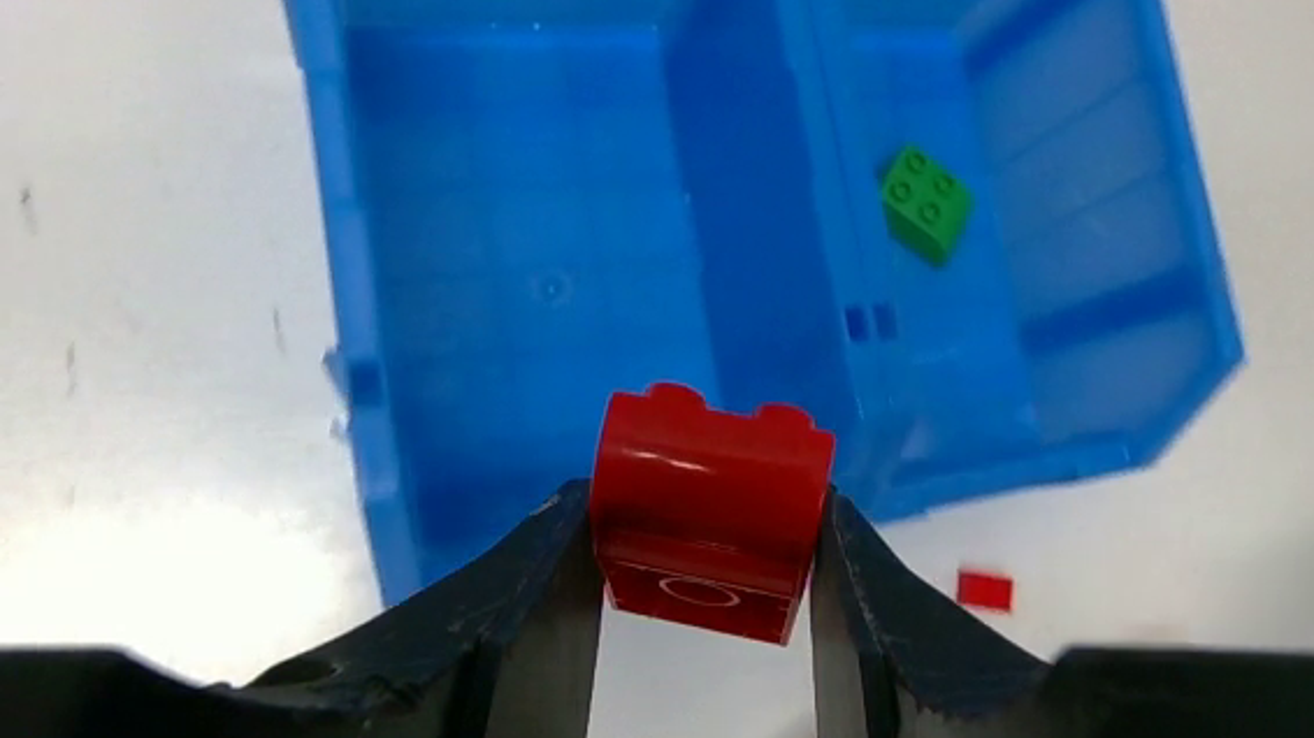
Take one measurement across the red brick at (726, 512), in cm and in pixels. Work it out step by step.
True span ≈ 3.3 cm
Edges: (592, 483), (818, 533)
Span in pixels = √((818 − 592)² + (533 − 483)²) = 231 px
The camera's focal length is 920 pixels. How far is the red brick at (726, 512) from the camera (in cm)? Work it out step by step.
Depth = focal length × true span ÷ span in pixels = 920 × 3.3 ÷ 231 = 13.1 cm
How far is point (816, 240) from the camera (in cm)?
28.5
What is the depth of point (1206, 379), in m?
0.341
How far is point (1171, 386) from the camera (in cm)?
35.6
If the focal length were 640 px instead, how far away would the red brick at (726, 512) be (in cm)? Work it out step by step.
Depth = focal length × true span ÷ span in pixels = 640 × 3.3 ÷ 231 = 9.1 cm
